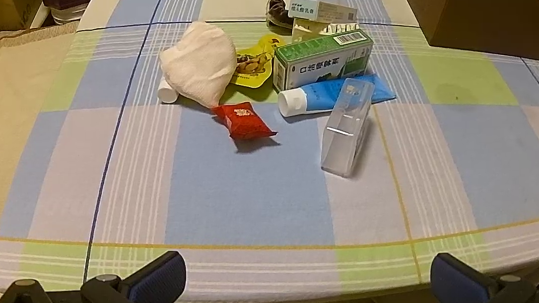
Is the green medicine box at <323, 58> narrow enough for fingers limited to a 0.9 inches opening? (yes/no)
No

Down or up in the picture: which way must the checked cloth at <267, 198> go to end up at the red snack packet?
Up

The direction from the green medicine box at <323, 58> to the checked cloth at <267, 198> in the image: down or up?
Down

